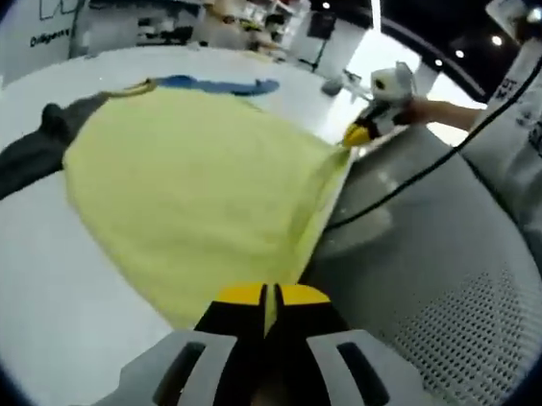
Question: What's the z-distance of the point at [224, 104] from the camera, in cm? Digits only.
Answer: 34.9

Question: Checking: how far is the point at [115, 226] from the point at [224, 104], in cm? Digits only.
Answer: 30.6

Question: Camera distance of the point at [178, 191], in cm? Digits only.
Answer: 17.6

Question: quick check: the point at [209, 251] or the point at [316, 81] closer to cam?
Answer: point at [209, 251]

Question: Tell me which of the point at [243, 33] and the point at [171, 285] is more distant from the lens.
Answer: point at [243, 33]

Question: Has the point at [115, 226] got more than 20 centimeters of space between it and the camera?
Answer: No

